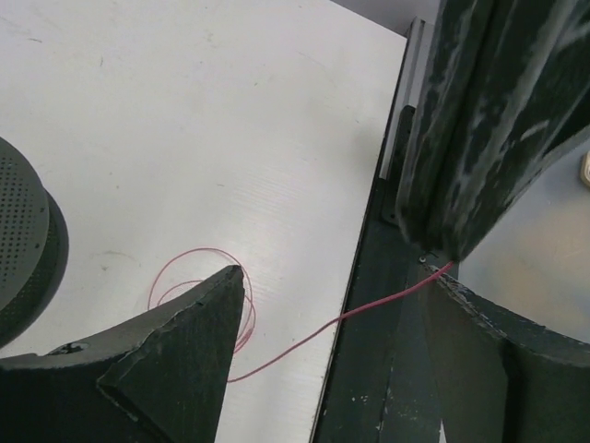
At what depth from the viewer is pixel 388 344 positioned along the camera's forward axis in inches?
16.88

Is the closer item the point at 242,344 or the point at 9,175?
the point at 9,175

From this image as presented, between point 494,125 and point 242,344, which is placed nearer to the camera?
point 494,125

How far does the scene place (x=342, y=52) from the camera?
0.590 m

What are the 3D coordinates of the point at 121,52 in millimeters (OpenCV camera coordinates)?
(-203, -199, 493)

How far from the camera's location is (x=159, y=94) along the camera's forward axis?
48.3 cm

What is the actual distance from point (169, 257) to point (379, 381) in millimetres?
249

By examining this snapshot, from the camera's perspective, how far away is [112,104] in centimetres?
46.3

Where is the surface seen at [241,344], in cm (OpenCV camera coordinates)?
(-5.1, 11.9, 39.3)

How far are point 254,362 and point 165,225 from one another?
164 mm

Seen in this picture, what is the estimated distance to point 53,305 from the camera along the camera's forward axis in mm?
370

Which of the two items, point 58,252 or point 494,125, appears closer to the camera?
point 494,125

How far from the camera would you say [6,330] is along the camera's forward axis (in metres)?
0.349

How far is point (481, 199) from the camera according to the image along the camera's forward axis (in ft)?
0.213

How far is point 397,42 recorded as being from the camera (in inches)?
24.93

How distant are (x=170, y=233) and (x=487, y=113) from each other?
0.394 m

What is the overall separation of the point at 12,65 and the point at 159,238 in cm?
24.6
